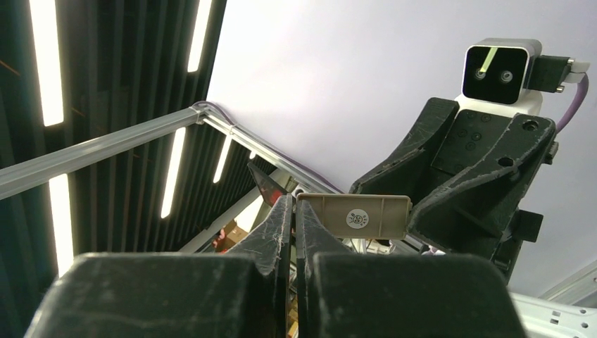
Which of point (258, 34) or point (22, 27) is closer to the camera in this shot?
point (258, 34)

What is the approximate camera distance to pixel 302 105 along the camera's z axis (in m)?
0.706

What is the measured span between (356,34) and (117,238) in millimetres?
2980

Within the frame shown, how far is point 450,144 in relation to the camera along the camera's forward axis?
8.75 inches

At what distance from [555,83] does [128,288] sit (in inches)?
10.67

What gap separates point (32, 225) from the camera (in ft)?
6.434

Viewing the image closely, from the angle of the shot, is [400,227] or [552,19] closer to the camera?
[400,227]

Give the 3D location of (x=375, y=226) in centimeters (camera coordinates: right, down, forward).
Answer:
(3.8, 2.8, 15.2)

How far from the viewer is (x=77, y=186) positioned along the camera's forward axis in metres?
2.162

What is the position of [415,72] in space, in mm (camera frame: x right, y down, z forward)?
(218, -186, 577)

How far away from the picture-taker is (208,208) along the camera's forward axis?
13.343ft

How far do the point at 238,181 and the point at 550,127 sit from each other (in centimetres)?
434.3

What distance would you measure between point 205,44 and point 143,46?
0.532 m

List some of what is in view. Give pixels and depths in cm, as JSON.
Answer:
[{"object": "thin flat beige plate", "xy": [355, 216], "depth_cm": 15.1}]

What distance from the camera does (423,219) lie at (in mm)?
147

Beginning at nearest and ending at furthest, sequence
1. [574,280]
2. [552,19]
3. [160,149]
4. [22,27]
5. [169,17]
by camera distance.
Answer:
[552,19], [574,280], [22,27], [169,17], [160,149]

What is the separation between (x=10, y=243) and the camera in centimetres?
188.2

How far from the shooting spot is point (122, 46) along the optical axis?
1855mm
